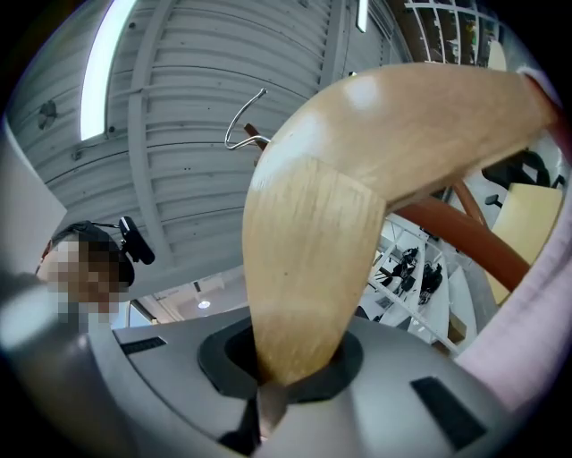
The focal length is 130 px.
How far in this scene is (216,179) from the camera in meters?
1.225

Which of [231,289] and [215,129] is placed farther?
[231,289]

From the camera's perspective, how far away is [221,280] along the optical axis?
14.711ft

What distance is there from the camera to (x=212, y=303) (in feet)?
14.901

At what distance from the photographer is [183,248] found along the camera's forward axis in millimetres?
1339

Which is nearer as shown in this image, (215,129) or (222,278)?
(215,129)

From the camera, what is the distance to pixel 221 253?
1.510m

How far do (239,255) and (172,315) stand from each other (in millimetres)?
5078

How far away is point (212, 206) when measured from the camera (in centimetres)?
133.7

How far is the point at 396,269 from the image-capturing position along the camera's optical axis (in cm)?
148.0

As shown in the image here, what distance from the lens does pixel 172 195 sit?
3.389 ft

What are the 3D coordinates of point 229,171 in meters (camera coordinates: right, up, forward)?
(-0.586, 0.633, 1.263)

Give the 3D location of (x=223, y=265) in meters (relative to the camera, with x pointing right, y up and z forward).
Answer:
(-0.746, -0.389, 1.514)

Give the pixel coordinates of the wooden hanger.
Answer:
(309,258)

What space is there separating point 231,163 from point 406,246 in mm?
3166

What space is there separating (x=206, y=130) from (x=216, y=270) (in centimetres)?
147.8

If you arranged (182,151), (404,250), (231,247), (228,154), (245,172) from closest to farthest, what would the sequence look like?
(182,151) → (228,154) → (245,172) → (231,247) → (404,250)

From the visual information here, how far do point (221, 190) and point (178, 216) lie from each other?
526 millimetres
